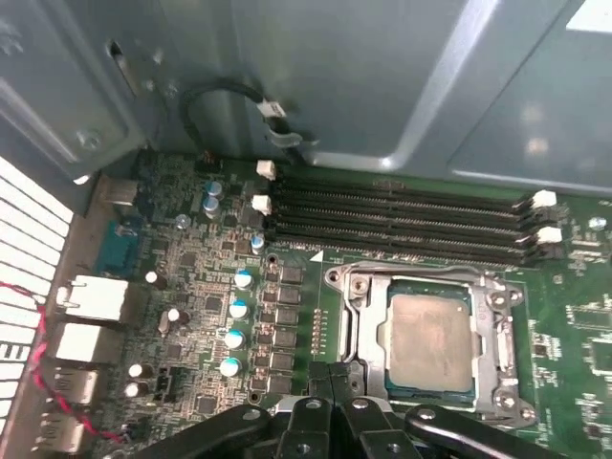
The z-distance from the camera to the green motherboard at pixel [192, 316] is 18.5 cm.
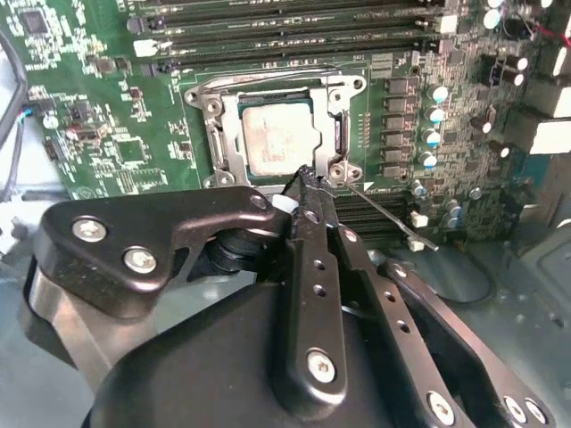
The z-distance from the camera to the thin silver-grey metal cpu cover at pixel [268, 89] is 19.7 cm.
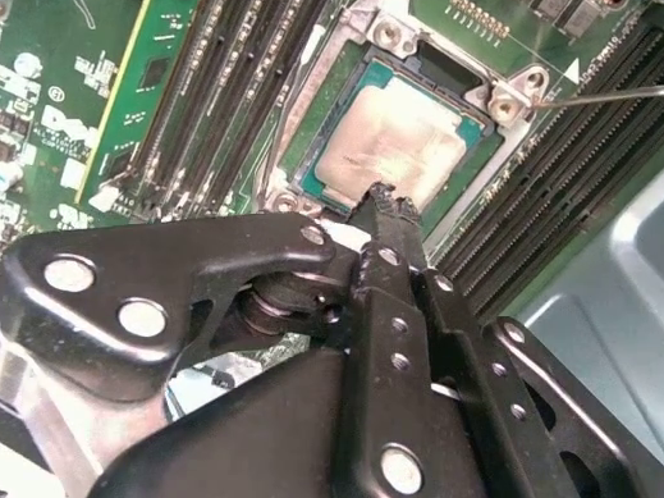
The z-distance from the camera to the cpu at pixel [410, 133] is 17.2 cm.
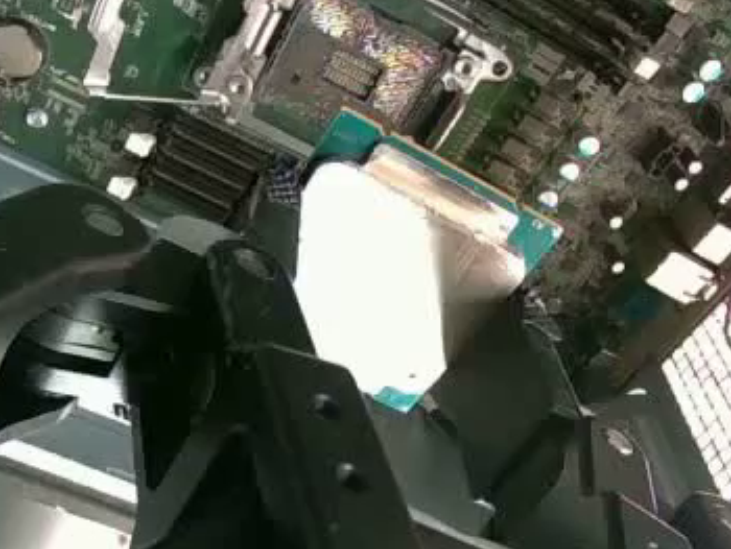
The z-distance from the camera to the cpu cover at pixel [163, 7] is 29.9 cm.
